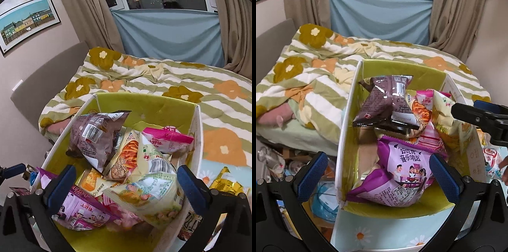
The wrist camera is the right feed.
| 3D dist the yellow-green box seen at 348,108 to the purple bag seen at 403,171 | 0.12 m |
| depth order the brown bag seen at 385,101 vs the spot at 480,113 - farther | the brown bag seen at 385,101 |
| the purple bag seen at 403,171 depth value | 0.12 m |
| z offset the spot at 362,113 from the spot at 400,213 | 0.07 m |
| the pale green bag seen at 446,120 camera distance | 0.20 m |
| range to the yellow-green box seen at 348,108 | 0.18 m |
